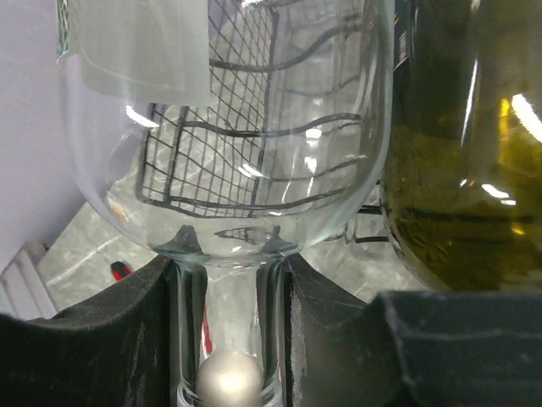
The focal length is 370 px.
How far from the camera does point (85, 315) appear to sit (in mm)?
69

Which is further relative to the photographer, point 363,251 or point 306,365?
point 363,251

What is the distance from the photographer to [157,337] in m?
0.086

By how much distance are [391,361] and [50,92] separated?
359 mm

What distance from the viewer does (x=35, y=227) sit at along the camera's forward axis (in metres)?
0.390

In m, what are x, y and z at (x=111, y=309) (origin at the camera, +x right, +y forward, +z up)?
(-0.033, 0.075, -0.022)

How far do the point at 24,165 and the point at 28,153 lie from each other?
1.4 cm

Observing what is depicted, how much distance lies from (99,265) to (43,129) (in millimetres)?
139

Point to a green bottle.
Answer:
[477, 170]

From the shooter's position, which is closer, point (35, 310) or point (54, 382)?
point (54, 382)

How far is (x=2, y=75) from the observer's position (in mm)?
276

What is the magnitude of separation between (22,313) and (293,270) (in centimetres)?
39.6

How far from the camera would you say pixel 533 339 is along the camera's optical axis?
1.30 inches

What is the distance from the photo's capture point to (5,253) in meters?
0.386

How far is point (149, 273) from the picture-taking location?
102mm

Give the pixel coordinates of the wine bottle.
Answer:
(139, 127)

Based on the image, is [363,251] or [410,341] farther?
[363,251]

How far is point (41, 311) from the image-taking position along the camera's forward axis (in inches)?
14.42

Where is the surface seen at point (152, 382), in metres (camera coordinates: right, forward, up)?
(-0.027, 0.081, -0.041)
